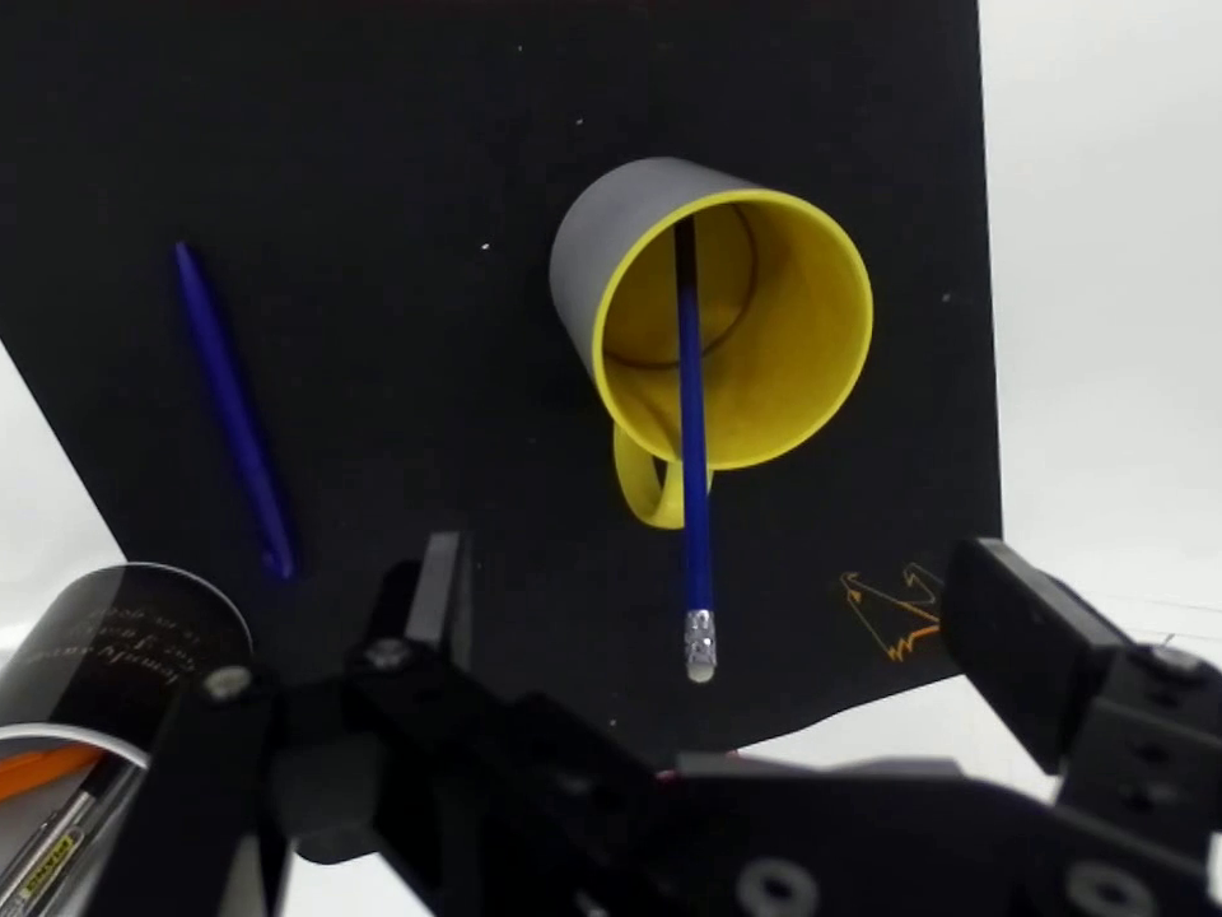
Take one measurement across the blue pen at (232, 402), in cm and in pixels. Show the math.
Physical size ≈ 13.9 cm
Opposite edges: (182, 242), (288, 579)
Apparent size = √((288 − 182)² + (579 − 242)²) = 353 px
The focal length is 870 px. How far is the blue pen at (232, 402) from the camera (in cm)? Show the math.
Distance from the camera = focal length × physical size ÷ apparent size = 870 × 13.9 ÷ 353 = 34.3 cm
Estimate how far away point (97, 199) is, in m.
0.301
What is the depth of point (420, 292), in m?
0.327
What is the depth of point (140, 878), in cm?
7.7
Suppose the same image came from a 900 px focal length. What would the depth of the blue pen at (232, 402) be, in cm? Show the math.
Distance from the camera = focal length × physical size ÷ apparent size = 900 × 13.9 ÷ 353 = 35.4 cm
